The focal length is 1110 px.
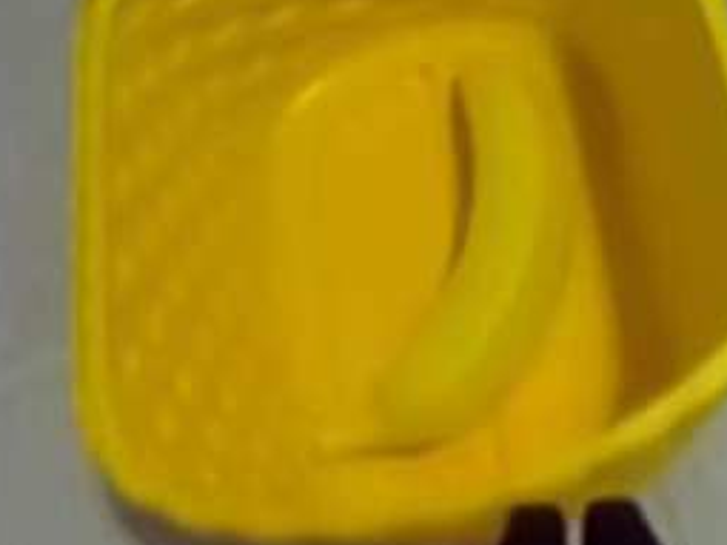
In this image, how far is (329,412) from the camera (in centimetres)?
38.5

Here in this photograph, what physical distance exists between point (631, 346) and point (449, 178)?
9.5cm

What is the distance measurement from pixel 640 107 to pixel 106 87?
0.590 ft

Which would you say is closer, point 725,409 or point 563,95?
point 725,409

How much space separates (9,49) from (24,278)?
0.416 feet

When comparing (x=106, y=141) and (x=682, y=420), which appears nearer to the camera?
(x=682, y=420)

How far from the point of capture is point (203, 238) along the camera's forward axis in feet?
1.249

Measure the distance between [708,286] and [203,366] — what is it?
15.9cm

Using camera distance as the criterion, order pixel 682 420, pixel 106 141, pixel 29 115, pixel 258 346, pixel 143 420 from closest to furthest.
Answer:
pixel 682 420, pixel 143 420, pixel 106 141, pixel 258 346, pixel 29 115

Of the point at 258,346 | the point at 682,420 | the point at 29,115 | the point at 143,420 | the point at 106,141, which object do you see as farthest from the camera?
the point at 29,115

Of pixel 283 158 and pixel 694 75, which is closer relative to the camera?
pixel 694 75

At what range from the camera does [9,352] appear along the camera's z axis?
44.3 centimetres

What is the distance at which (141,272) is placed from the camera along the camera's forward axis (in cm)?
33.2

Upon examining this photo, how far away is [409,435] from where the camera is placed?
0.371m

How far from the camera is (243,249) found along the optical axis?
0.400m

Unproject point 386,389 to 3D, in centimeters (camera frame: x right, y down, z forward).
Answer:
(0.8, 4.0, 38.1)

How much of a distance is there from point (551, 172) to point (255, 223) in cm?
11.0

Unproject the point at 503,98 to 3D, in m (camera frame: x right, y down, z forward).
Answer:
(0.051, -0.065, 0.407)

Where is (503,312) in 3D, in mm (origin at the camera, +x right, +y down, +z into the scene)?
(47, 13, 371)

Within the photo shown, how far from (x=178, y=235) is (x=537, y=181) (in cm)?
12.6

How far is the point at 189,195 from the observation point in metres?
0.375

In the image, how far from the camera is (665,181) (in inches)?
14.09

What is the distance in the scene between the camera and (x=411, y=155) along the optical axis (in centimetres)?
41.6
